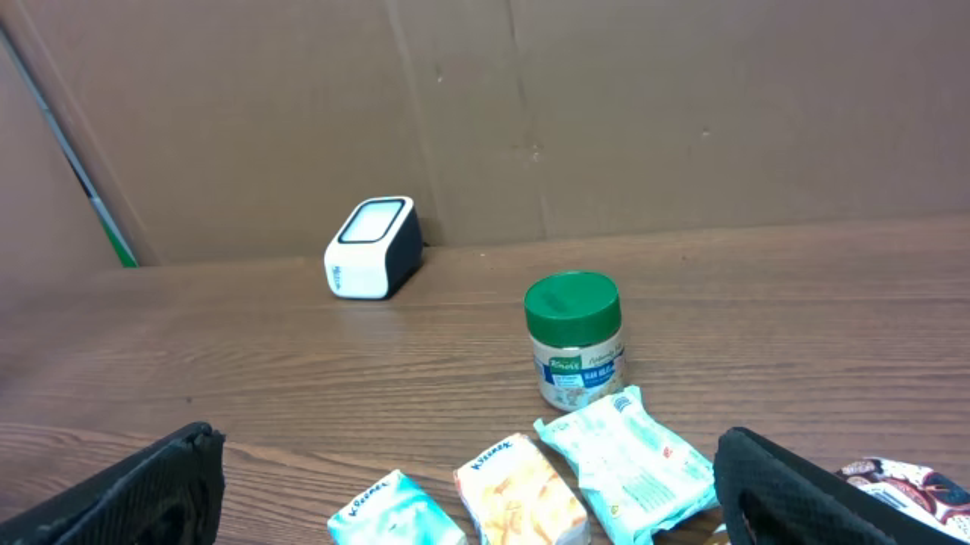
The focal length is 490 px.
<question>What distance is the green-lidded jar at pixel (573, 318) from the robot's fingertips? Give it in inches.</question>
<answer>Approximately 9.0 inches.</answer>
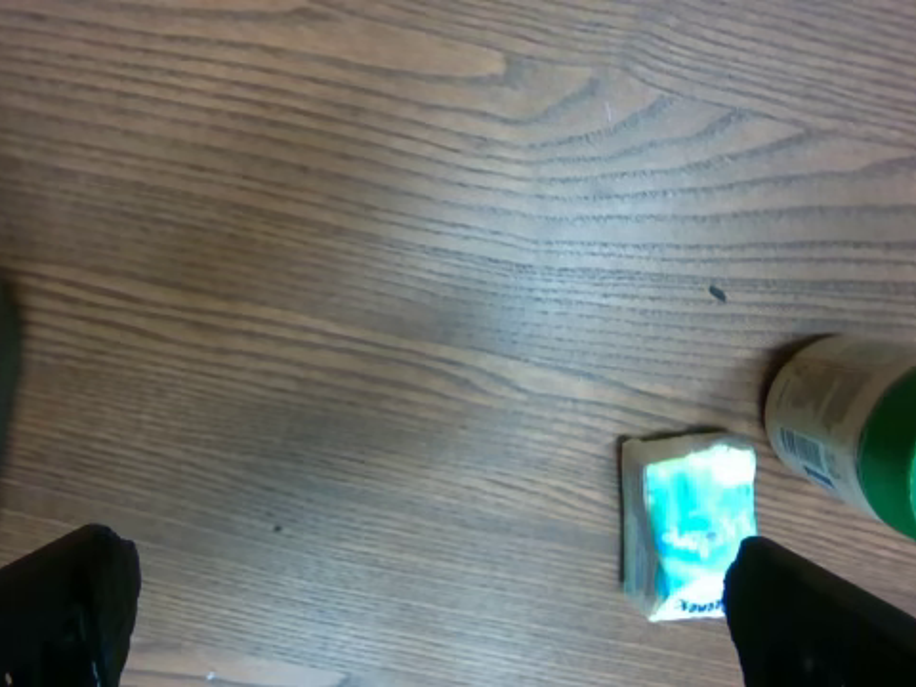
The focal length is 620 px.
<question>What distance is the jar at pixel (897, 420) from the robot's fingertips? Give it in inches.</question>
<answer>Approximately 7.4 inches.</answer>
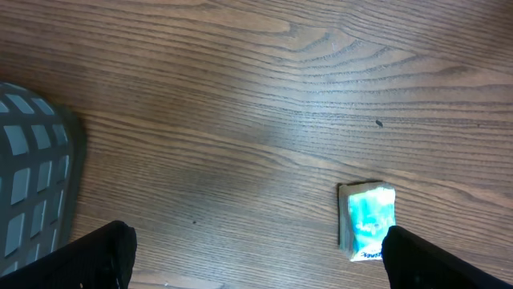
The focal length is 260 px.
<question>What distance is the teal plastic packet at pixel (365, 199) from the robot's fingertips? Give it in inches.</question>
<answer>Approximately 7.4 inches.</answer>
